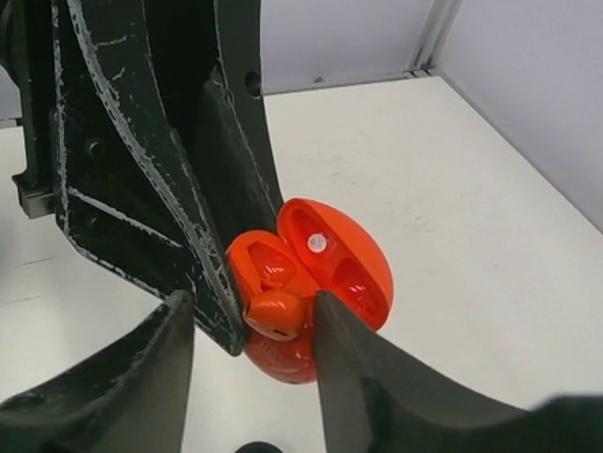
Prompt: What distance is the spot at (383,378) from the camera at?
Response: 86mm

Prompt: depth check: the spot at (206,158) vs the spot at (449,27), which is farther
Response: the spot at (449,27)

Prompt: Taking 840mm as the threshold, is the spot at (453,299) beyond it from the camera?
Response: no

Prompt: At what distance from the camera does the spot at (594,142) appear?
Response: 698mm

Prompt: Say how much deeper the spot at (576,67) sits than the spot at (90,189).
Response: 529mm

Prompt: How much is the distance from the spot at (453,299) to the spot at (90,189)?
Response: 455mm

